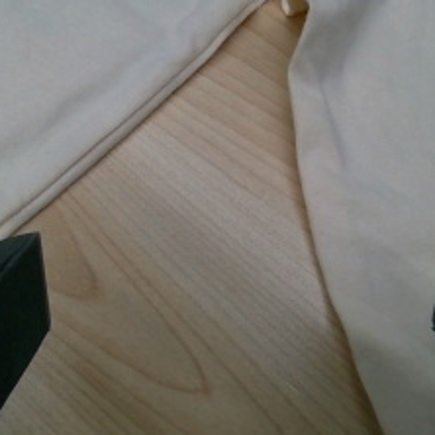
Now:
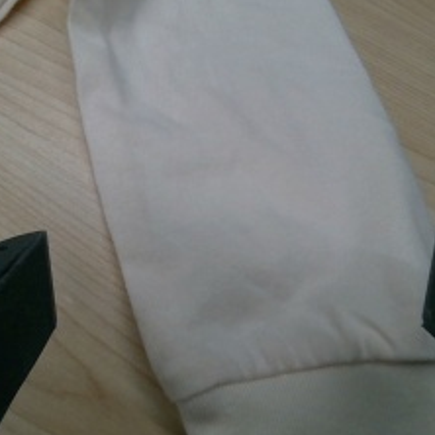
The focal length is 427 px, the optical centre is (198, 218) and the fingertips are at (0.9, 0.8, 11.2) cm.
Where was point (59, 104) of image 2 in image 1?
[270, 158]
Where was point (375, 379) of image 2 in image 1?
out of view
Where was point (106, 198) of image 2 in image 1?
[331, 276]
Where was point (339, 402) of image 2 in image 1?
out of view
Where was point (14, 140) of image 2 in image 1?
[227, 195]
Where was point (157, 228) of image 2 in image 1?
[387, 317]
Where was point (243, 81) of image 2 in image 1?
out of view
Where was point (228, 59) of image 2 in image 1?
out of view
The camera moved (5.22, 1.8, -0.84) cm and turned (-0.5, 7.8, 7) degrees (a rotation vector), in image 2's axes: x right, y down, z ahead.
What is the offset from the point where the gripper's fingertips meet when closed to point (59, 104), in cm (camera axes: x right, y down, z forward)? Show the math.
In image 1: (270, 158)
Lens distortion: small
Corrected for the turn = (270, 158) rotated by (0.5, -7.8, -7) degrees = (203, 150)
Parallax in x = 203 − 59 = 144 px
Pixels from centre = 203 − 198 = 5 px
Depth = (focal length × move right − pixels from centre × move ahead) ÷ parallax = (427 × 5.22 − 5 × (-0.84)) ÷ 144 = (2228.94 − (-4.2)) ÷ 144 = 2233.14 ÷ 144 = 15.5 cm
Right of the camera = (x − centre x) × depth ÷ focal length = (59 − 198) × 15.5 ÷ 427 = -5.0 cm
Down from the camera = (y − centre y) × depth ÷ focal length = (104 − 218) × 15.5 ÷ 427 = -4.1 cm
Offset = (right, down, depth) − fingertips = (-5.0, -4.1, 15.5) − (0.9, 0.8, 11.2) = (-5.9, -4.9, 4.3) cm
Between the fingers? no
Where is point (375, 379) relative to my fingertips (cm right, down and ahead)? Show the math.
In image 1: out of view, so can't triangulate
Depth ≈ 12.2 cm
Right of the camera = (x − centre x) × depth ÷ focal length = (375 − 198) × 12.2 ÷ 427 = 5.1 cm
Down from the camera = (y − centre y) × depth ÷ focal length = (379 − 218) × 12.2 ÷ 427 = 4.6 cm
Offset = (right, down, depth) − fingertips = (5.1, 4.6, 12.2) − (0.9, 0.8, 11.2) = (4.2, 3.8, 1.0) cm
Between the fingers? no
